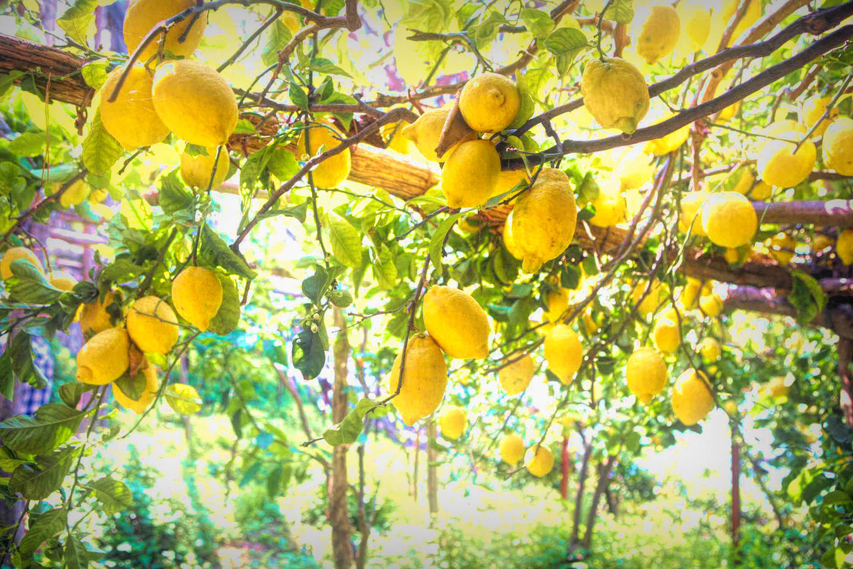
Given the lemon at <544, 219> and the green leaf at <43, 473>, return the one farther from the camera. the green leaf
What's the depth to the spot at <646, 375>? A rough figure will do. It's 96 cm away.
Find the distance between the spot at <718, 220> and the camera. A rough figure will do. I'd say 88 cm.
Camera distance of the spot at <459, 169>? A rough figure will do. Approximately 53 cm.
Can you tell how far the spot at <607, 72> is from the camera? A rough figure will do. That's 57 cm.
